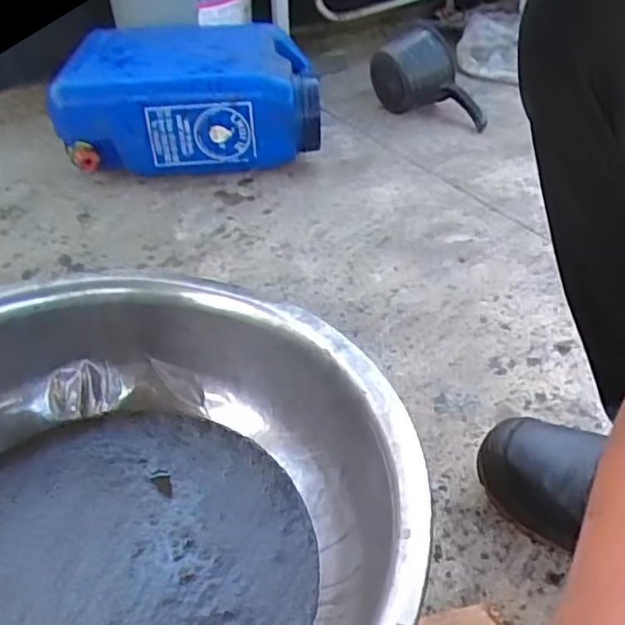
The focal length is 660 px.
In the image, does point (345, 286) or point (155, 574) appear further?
point (345, 286)

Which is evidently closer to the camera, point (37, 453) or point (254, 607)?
point (254, 607)

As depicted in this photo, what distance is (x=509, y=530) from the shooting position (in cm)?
58.2

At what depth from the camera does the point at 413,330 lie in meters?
0.792

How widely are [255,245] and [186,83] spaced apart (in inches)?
11.32

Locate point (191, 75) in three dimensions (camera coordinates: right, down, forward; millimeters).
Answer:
(-187, -368, 1018)

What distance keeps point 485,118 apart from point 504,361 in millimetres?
678

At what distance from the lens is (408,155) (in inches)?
45.17

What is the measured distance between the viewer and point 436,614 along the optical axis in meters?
0.520

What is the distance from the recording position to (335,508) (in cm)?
56.4

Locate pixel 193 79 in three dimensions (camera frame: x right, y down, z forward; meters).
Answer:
(-0.182, -0.358, 1.006)

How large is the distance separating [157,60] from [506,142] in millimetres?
628

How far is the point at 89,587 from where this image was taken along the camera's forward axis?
1.746ft

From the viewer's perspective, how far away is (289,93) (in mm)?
1030

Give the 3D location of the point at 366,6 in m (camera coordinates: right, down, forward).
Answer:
(0.126, -0.713, 1.528)

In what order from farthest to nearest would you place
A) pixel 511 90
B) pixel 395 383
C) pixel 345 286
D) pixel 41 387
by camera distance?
pixel 511 90
pixel 345 286
pixel 395 383
pixel 41 387

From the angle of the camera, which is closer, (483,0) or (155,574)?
(155,574)

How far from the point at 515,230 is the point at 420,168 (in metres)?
0.237

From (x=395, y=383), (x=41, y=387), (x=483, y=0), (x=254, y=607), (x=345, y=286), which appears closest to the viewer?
(x=254, y=607)

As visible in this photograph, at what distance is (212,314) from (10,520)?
256 mm

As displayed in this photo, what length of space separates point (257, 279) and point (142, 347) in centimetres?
25.6

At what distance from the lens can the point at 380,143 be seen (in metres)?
1.188

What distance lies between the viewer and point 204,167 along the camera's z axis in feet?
3.511
